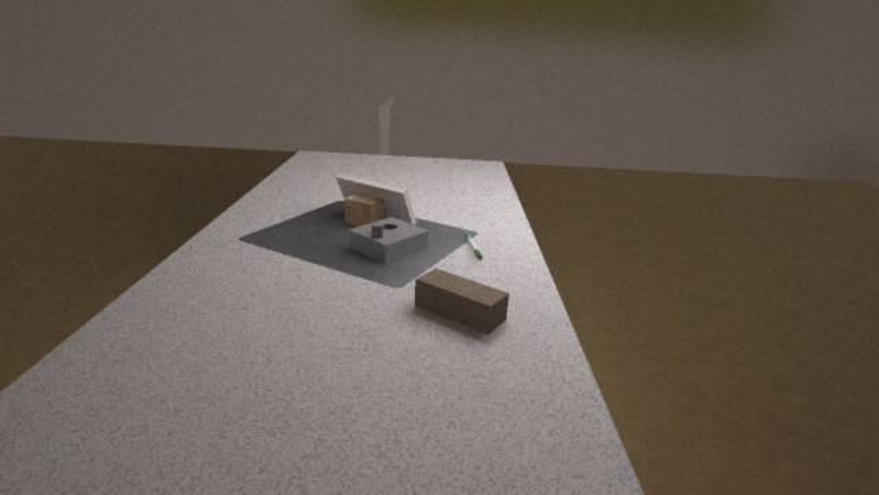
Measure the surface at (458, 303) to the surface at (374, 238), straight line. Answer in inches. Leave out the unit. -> 9.3
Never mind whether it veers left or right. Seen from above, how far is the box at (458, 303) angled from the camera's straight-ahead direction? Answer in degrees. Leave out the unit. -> 56
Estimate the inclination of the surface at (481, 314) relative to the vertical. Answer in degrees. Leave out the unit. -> 0
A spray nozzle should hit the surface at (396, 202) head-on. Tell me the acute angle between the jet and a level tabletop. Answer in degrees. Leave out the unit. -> 26
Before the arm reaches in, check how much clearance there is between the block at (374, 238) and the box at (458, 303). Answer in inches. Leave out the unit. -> 4.8
